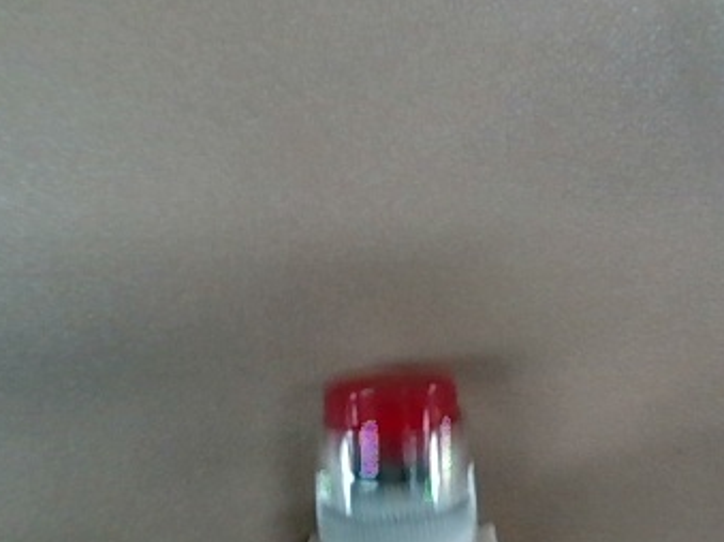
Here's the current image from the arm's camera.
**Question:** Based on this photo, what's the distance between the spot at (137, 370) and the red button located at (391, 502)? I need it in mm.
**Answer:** 54 mm

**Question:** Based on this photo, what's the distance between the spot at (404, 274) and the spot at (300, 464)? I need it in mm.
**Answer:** 42 mm

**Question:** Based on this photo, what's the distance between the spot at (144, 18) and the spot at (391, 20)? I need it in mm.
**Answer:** 43 mm

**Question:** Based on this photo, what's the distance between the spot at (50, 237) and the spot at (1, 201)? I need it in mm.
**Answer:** 10 mm

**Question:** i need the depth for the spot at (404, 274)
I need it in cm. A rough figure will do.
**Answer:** 15 cm

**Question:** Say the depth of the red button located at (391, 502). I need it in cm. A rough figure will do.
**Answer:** 14 cm

